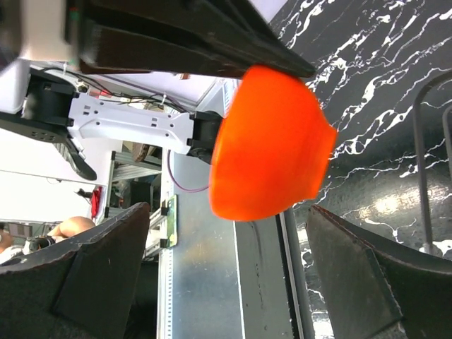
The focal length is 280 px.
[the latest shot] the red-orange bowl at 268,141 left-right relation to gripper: right
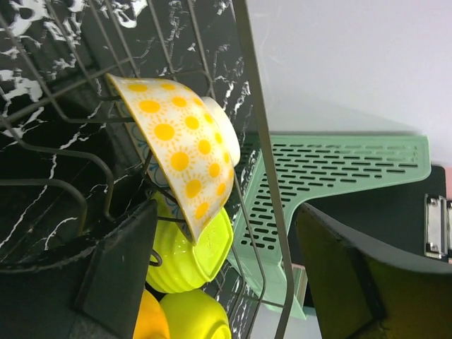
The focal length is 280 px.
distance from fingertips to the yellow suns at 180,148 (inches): 1.6
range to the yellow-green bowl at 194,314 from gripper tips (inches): 6.0
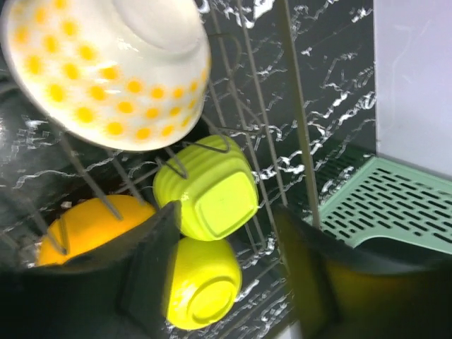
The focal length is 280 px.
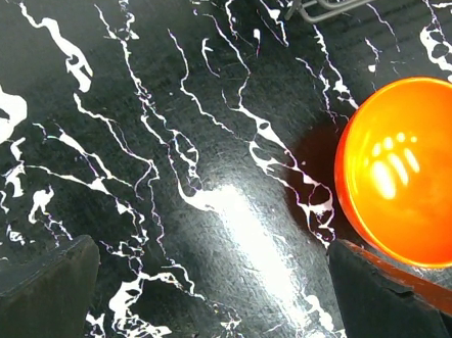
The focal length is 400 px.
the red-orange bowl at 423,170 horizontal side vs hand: right
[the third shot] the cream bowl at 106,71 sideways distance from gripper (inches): left by 2.2
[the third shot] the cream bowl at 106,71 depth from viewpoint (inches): 5.2
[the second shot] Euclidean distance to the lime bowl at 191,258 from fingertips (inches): 3.8
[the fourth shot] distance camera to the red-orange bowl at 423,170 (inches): 10.4
